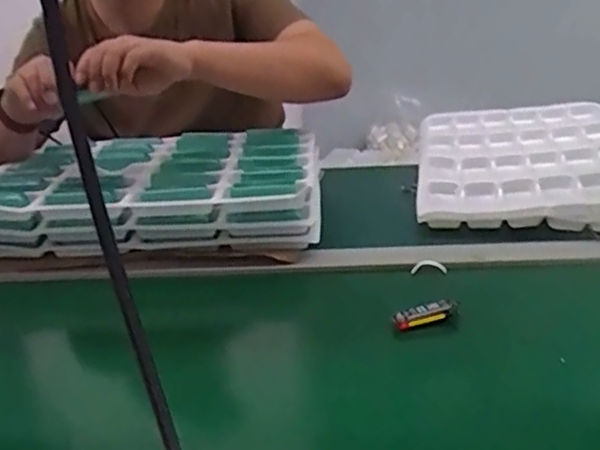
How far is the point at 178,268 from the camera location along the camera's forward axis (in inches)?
29.67

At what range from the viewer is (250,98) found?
1050mm

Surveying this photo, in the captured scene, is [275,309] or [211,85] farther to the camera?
[211,85]

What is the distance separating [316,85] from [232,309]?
1.555 feet

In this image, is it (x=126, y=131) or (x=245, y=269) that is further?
(x=126, y=131)

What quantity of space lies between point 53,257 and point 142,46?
0.278 metres

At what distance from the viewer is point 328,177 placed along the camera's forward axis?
1069 millimetres

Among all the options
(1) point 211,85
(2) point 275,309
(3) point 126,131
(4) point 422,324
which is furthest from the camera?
(3) point 126,131

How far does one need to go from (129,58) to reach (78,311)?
30.5 centimetres

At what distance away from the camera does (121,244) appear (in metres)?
0.753

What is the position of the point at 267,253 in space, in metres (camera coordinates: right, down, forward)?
(-0.040, 0.035, 0.763)

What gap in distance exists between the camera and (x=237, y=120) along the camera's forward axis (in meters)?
1.098

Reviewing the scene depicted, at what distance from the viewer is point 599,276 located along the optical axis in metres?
0.910

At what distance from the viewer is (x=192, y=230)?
0.759m

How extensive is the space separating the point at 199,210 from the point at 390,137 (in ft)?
5.101

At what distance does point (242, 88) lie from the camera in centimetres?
100.2

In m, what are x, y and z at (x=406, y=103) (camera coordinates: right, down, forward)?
(0.370, -0.423, 2.157)

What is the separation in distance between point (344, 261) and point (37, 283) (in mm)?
368

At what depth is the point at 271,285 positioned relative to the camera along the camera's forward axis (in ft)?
2.548

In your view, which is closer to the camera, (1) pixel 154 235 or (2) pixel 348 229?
(1) pixel 154 235

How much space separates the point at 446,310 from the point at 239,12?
0.626m

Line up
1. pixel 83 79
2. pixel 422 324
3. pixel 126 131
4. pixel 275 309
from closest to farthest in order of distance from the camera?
pixel 422 324, pixel 83 79, pixel 275 309, pixel 126 131

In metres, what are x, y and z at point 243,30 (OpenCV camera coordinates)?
(-0.093, -0.320, 1.027)
